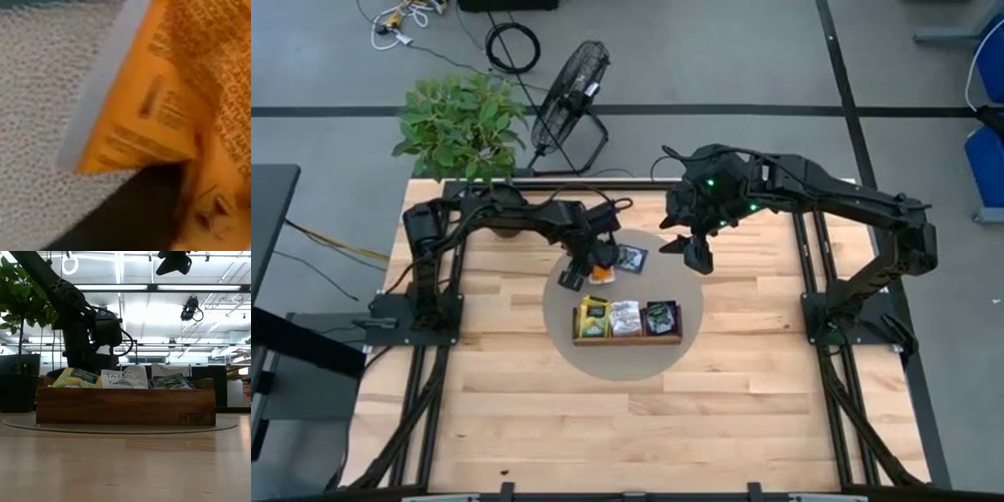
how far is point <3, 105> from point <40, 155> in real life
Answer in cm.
1.1 centimetres
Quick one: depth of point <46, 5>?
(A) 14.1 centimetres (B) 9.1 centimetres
B
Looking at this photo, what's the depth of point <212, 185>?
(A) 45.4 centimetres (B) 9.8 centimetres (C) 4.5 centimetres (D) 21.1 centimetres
B
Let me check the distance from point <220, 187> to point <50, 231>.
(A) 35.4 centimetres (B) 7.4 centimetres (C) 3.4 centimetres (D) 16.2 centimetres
C
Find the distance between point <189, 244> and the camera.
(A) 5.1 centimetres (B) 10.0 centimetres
B
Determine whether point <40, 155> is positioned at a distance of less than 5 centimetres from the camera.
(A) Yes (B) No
B
